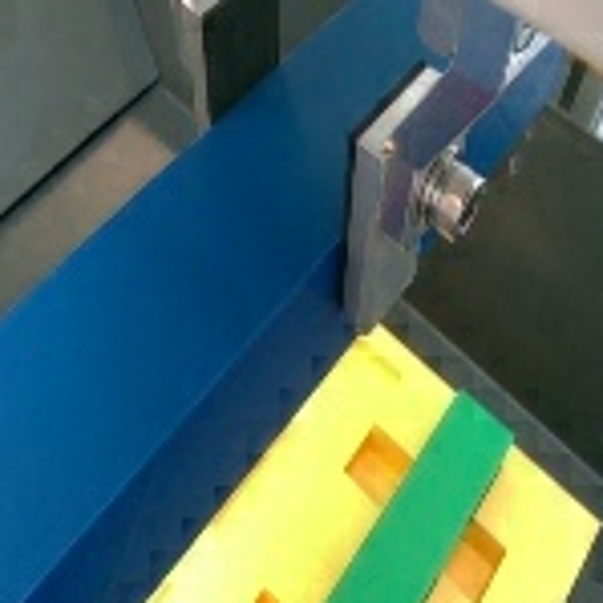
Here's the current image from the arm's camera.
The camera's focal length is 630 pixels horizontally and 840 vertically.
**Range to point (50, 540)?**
I'd say 99 mm.

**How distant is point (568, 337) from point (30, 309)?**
Close to 360 mm.

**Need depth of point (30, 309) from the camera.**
That's 123 mm.

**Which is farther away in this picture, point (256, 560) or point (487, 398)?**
Point (487, 398) is the more distant one.

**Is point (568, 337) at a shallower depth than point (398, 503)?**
No.

